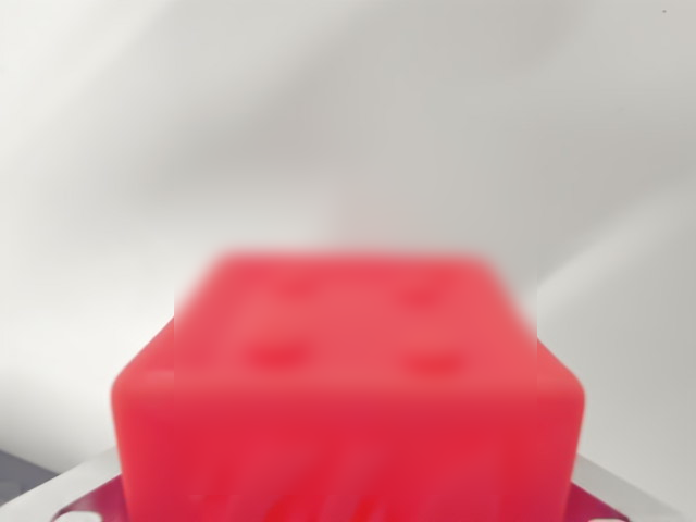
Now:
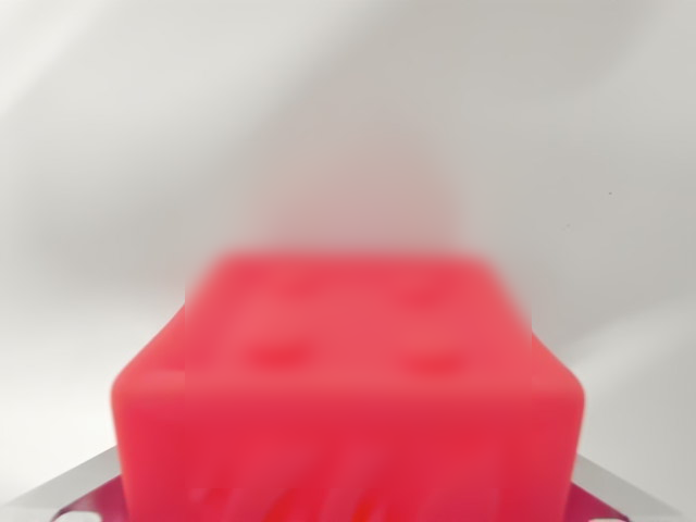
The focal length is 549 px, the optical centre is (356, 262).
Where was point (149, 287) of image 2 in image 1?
[198, 243]
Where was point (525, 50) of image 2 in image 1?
[478, 64]
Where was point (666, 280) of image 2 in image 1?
[588, 236]
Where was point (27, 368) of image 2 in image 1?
[103, 306]
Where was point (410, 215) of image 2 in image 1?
[395, 187]
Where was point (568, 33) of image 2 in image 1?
[509, 52]
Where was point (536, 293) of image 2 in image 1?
[491, 247]
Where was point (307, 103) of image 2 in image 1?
[318, 103]
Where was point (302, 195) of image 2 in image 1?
[314, 172]
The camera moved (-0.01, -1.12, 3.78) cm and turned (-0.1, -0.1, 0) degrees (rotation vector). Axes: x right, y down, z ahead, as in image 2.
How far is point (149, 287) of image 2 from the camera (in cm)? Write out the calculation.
In image 1: (198, 243)
Lens distortion: small
With the camera's turn undone = (198, 243) rotated by (0.1, 0.1, 0) degrees = (199, 242)
Parallax in x = 199 - 149 = 50 px
Pixels from centre = 199 - 356 = -157 px
Depth = (focal length · move right - pixels from centre · move ahead) / parallax = (549 · (-0.01) - (-157) · 3.78) / 50 = (-5.49 - (-593.46)) / 50 = 587.97 / 50 = 11.8 cm
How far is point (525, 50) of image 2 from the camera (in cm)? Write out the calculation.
In image 1: (478, 64)
Lens distortion: small
With the camera's turn undone = (478, 64) rotated by (0.1, 0.1, 0) degrees = (479, 63)
Parallax in x = 479 - 525 = -46 px
Pixels from centre = 479 - 356 = 123 px
Depth = (focal length · move right - pixels from centre · move ahead) / parallax = (549 · (-0.01) - 123 · 3.78) / (-46) = (-5.49 - 464.94) / (-46) = -470.43 / (-46) = 10.2 cm
